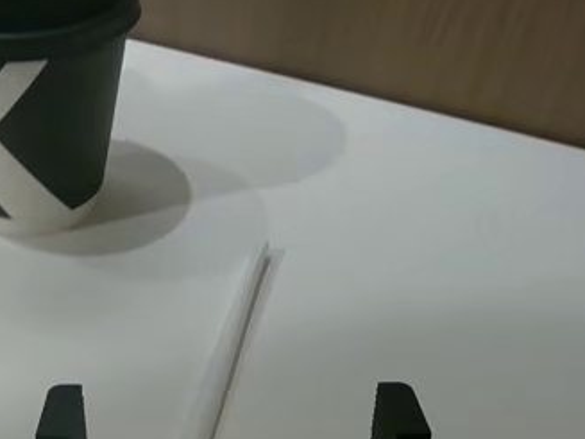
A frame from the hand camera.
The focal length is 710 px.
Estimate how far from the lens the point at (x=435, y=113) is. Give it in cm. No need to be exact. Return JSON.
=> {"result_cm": 43}
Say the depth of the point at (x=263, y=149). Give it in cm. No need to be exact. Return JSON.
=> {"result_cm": 37}
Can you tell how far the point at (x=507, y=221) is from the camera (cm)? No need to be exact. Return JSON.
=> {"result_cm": 36}
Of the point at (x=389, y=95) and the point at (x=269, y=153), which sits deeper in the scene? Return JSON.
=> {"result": "point at (x=389, y=95)"}
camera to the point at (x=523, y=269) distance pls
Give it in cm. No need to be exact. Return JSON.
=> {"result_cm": 33}
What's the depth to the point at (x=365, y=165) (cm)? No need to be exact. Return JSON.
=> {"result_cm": 38}
